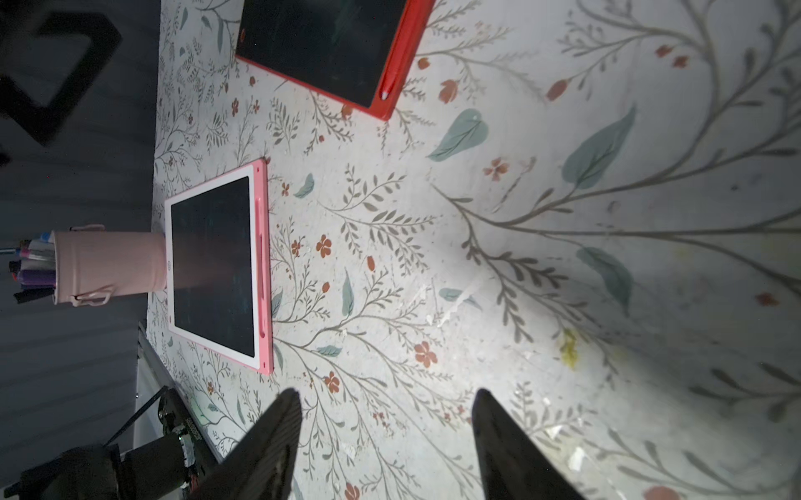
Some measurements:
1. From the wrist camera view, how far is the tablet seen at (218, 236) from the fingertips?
298 mm.
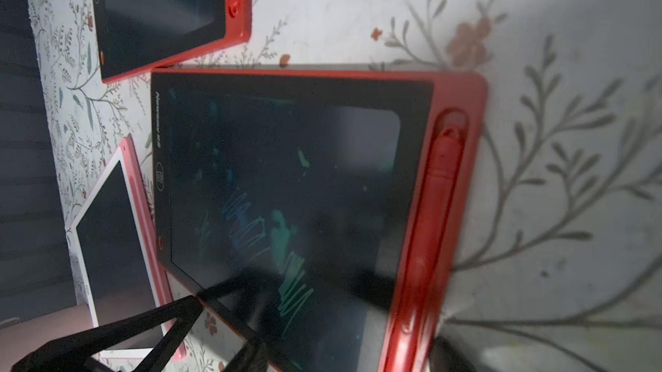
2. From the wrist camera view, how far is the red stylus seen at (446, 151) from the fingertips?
73 mm.
